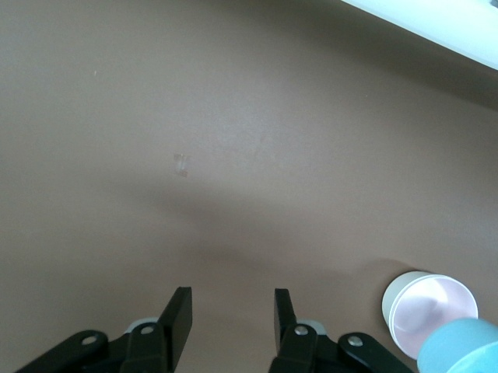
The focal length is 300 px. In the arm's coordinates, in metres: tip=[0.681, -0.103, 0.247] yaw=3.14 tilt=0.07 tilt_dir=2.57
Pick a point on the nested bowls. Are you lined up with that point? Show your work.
Nested bowls: pixel (428, 311)
Where the gripper would land: (233, 212)
Offset right in the picture ≈ 0.281 m
Offset up in the picture ≈ -0.155 m
Picture right, in the arm's axes = (cos(yaw), sin(yaw)) = (cos(3.14), sin(3.14)) = (-1.000, 0.002)
Picture up, in the arm's axes = (-sin(yaw), cos(yaw)) = (-0.002, -1.000)
Move = offset right × picture right + offset up × picture up = 0.281 × (-1.000, 0.002) + (-0.155) × (-0.002, -1.000) = (-0.281, 0.156) m
New position = tip + move = (0.681, -0.103) + (-0.281, 0.156) = (0.400, 0.053) m
Length of the move = √((-0.281)² + 0.156²) = 0.321 m
Lined up (within 0.02 m)? 0.321 ≥ 0.02, so no
